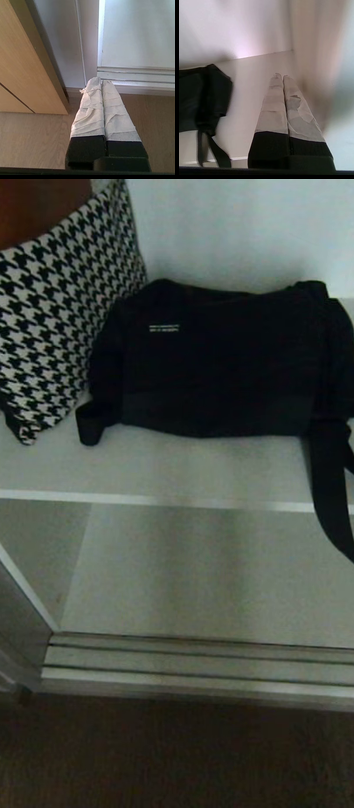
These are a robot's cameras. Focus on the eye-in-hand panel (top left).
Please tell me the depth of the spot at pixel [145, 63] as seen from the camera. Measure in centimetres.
It's about 78.6 centimetres away.
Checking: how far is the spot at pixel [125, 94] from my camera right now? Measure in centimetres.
I'd say 79.6 centimetres.
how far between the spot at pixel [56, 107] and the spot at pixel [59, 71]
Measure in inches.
Estimated: 5.9 inches.
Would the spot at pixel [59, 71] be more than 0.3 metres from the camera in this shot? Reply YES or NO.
YES
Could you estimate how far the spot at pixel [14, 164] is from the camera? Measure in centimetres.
65.3 centimetres or so.
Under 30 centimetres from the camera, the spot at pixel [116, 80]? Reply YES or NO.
NO
